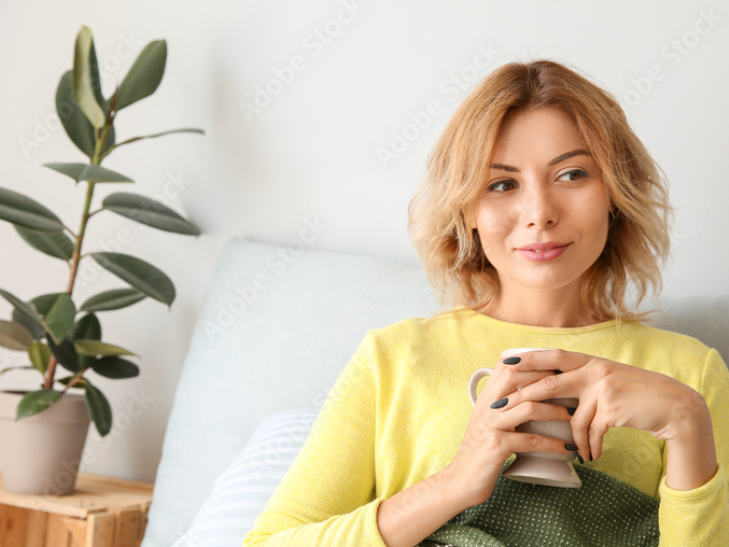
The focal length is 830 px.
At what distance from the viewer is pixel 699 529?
34.6 inches

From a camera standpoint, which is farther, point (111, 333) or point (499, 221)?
point (111, 333)

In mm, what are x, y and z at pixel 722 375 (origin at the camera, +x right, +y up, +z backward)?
(483, -137, -1117)

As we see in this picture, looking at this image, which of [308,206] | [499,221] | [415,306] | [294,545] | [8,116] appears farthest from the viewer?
[8,116]

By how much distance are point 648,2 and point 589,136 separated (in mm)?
599

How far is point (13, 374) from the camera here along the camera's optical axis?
7.43 feet

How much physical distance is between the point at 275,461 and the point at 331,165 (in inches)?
32.2

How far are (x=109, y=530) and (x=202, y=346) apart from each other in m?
0.42

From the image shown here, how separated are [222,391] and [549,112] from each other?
33.6 inches

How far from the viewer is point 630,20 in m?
1.59

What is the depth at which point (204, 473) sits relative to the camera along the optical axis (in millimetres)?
1593

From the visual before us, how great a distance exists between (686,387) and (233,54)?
4.77ft

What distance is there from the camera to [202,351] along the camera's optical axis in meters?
1.71

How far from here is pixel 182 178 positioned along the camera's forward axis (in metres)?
2.06

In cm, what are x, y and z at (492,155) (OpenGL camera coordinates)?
(18, 16, -114)

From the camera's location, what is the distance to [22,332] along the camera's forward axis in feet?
6.04

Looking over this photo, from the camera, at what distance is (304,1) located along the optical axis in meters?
1.92

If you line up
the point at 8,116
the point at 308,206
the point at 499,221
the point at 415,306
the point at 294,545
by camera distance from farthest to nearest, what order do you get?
1. the point at 8,116
2. the point at 308,206
3. the point at 415,306
4. the point at 499,221
5. the point at 294,545

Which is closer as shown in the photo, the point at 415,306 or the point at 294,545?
the point at 294,545

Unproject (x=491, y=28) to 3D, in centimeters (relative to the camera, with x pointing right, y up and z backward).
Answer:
(26, 51, -171)

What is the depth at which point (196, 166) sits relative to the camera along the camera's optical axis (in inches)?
80.6

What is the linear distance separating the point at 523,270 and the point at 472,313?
11cm

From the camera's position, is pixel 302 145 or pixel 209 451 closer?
pixel 209 451
